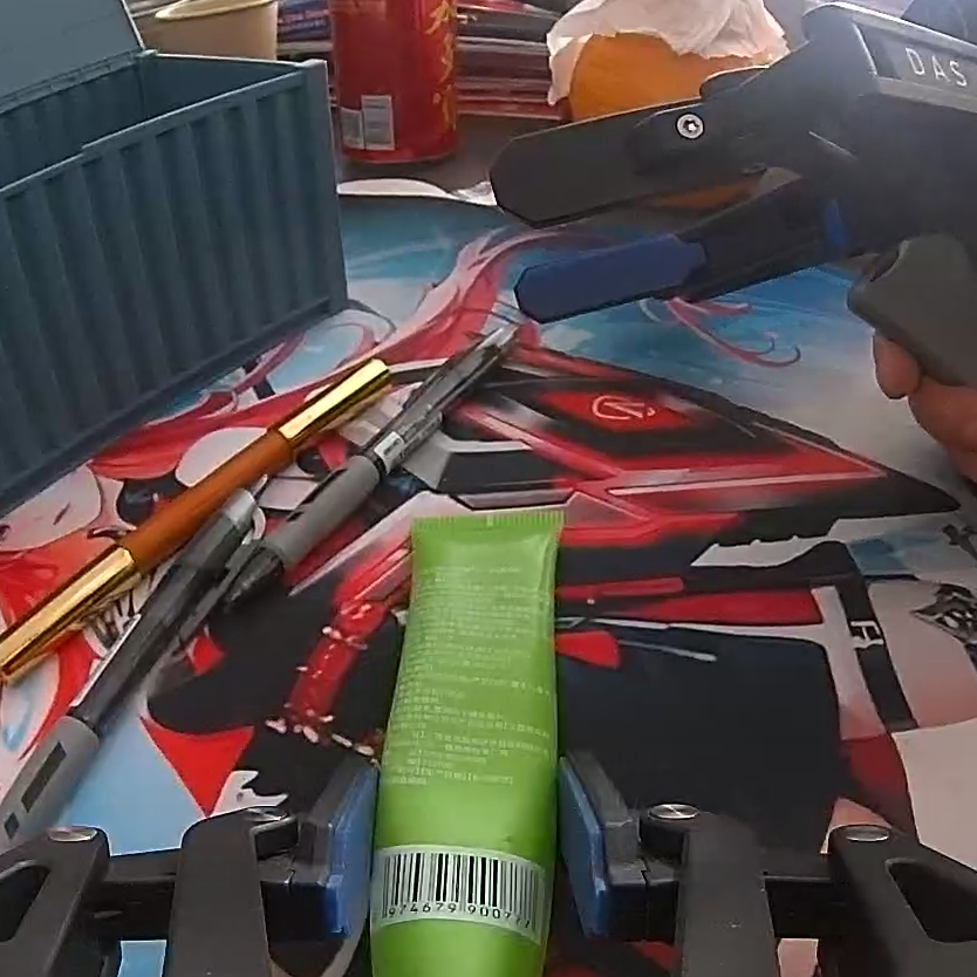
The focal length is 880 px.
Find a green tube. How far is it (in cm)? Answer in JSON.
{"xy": [464, 842], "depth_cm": 12.4}
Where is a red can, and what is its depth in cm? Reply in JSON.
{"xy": [393, 1], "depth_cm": 35.5}
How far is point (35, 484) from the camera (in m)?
0.24
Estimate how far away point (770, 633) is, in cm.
19.8
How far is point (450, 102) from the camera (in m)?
0.41
